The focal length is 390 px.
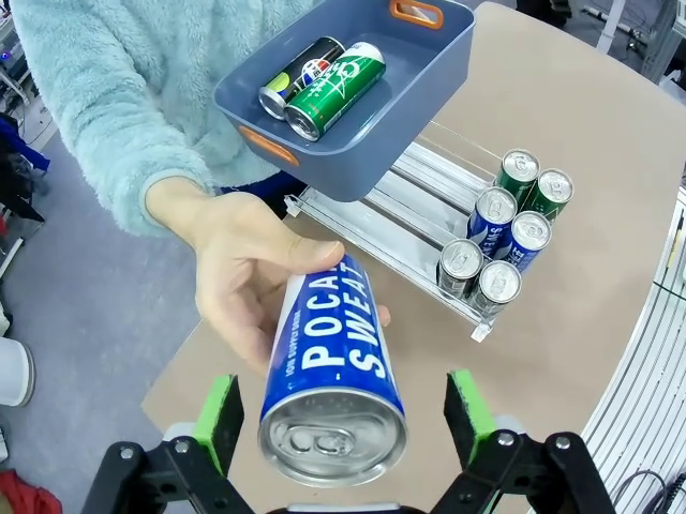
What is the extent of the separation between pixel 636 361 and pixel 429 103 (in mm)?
636

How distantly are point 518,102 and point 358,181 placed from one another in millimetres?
489

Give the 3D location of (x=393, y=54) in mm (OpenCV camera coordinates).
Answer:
(66, -273, 459)

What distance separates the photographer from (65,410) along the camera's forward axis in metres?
1.491

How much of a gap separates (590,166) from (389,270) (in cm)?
42.1

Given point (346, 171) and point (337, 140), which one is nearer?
point (346, 171)

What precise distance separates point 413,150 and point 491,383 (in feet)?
1.331

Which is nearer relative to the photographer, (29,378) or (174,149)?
(174,149)

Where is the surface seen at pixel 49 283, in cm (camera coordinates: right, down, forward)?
(-170.2, 13.1, 177.3)

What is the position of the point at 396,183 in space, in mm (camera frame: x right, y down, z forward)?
(86, -128, 633)

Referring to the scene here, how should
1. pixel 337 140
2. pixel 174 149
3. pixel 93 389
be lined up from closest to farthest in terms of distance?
pixel 174 149, pixel 337 140, pixel 93 389

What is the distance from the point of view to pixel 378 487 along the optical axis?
0.486m

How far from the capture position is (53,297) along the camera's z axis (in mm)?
1738

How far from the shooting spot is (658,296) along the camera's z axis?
611 mm

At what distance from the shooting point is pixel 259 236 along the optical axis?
231 millimetres

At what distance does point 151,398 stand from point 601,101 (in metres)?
1.042

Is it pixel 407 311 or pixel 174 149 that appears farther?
pixel 407 311

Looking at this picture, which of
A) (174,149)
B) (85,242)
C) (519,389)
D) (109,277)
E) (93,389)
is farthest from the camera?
(85,242)

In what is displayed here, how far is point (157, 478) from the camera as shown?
3.27 inches

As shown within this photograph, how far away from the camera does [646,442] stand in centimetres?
52.6

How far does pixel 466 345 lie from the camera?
0.535m

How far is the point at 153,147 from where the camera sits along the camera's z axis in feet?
1.025

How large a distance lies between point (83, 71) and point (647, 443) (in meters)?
1.090
